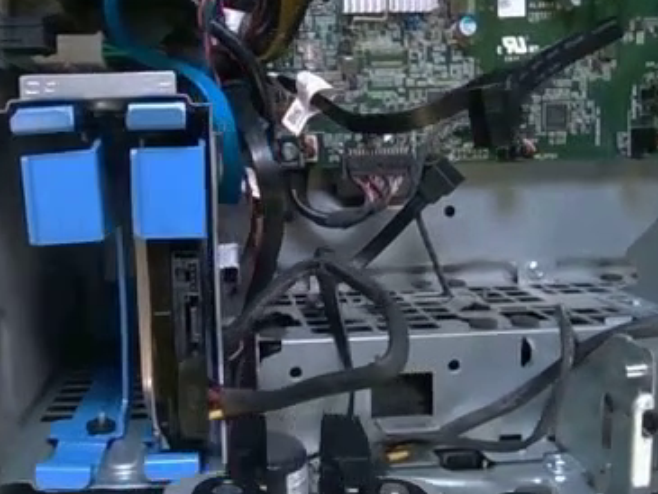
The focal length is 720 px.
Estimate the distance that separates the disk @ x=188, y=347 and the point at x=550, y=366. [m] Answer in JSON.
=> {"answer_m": 0.137}
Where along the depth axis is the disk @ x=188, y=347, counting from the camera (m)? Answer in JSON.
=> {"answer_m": 0.208}
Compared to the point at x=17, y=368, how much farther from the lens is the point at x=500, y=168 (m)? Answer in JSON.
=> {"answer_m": 0.135}
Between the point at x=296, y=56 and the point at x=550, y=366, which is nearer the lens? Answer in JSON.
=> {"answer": "point at x=550, y=366"}
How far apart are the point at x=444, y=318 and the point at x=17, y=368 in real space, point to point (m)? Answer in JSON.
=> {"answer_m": 0.169}
